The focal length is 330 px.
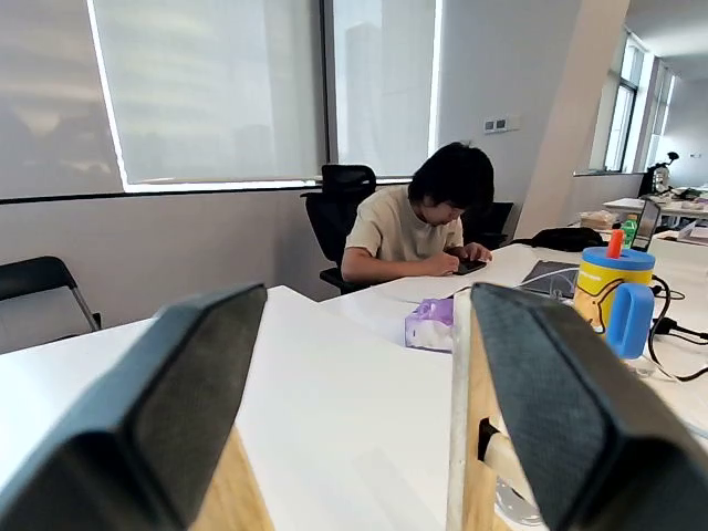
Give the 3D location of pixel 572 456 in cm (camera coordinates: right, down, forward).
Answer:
(3.7, 3.0, 5.7)

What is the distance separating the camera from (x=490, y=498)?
15.3 centimetres

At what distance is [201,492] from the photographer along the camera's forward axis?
7.0cm

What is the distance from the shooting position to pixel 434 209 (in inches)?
36.36

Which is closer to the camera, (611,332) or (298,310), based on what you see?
(611,332)

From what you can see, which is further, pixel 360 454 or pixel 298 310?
pixel 298 310

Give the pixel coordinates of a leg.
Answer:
[506, 462]

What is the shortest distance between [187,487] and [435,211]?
0.927 metres

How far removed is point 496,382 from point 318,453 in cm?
30.6

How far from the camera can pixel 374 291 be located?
2.555 feet

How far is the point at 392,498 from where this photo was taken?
29.3 centimetres

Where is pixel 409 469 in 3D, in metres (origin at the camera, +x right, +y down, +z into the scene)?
(0.049, 0.178, 0.318)

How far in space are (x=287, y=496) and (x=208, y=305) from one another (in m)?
0.294

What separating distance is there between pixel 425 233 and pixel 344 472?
75.4 cm

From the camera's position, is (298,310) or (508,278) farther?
(508,278)

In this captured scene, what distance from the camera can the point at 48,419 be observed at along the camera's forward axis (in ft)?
1.333

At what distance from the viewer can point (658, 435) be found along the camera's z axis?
47mm

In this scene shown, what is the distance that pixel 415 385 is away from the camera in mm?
431
